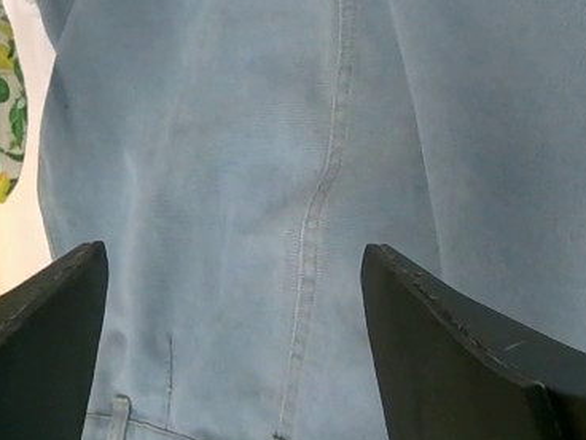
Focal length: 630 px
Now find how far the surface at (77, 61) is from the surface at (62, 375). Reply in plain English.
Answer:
Straight-line distance, the surface at (62, 375) to the surface at (77, 61): 40.2 cm.
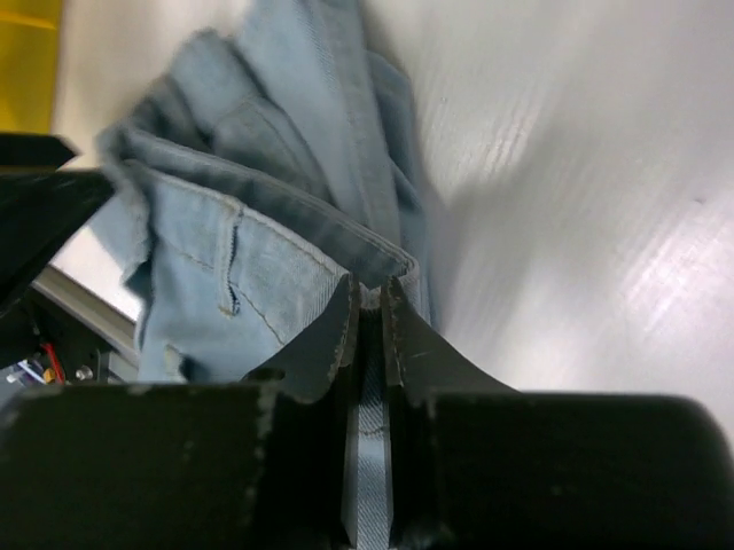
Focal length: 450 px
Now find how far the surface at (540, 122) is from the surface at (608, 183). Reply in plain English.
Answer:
Straight-line distance, the surface at (608, 183) to the surface at (540, 122): 4.1 cm.
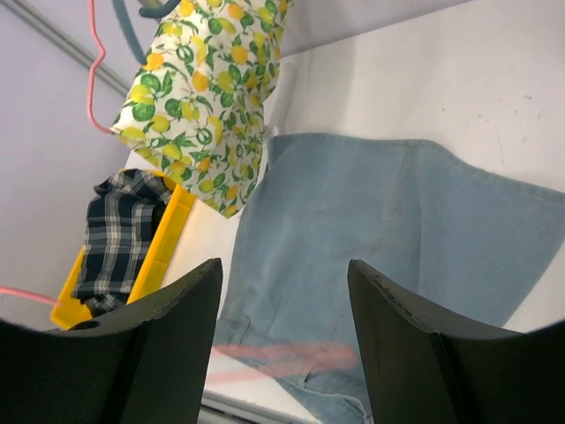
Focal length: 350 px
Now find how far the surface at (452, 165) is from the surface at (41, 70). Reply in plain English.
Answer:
Straight-line distance, the surface at (41, 70) to the surface at (452, 165): 92.1 cm.
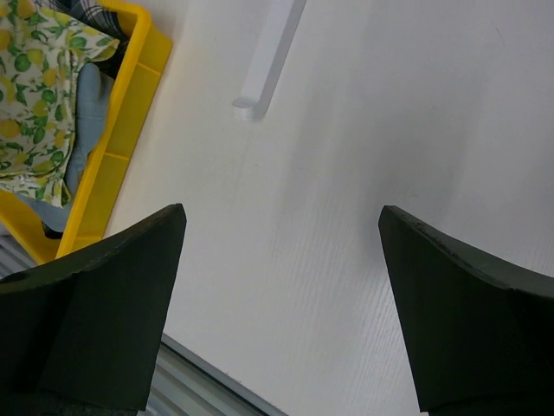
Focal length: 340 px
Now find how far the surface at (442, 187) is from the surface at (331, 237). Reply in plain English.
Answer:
Straight-line distance, the surface at (331, 237) to the surface at (442, 187): 10.5 cm.
